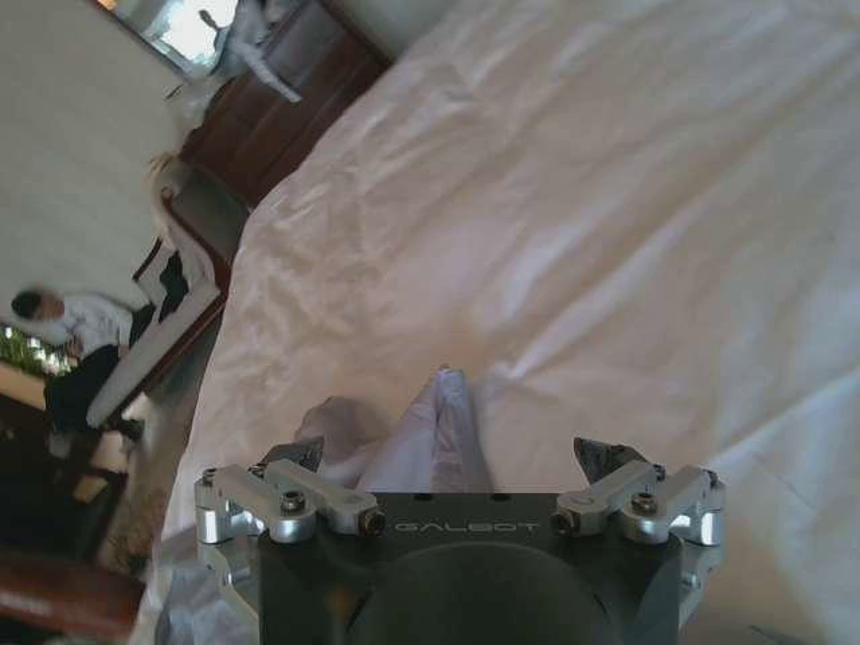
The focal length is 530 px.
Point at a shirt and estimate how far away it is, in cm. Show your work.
Position in the image: (100, 323)
Edge pixels: (96, 296), (96, 348)
Size in pixels = 348 - 296 = 52 px
Actual size ≈ 38.3 cm
Depth = focal length × actual size / size in pixels = 530 × 38.3 / 52 = 390.4 cm
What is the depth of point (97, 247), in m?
3.661
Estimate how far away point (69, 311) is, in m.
3.762
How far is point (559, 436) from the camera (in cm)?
39.0
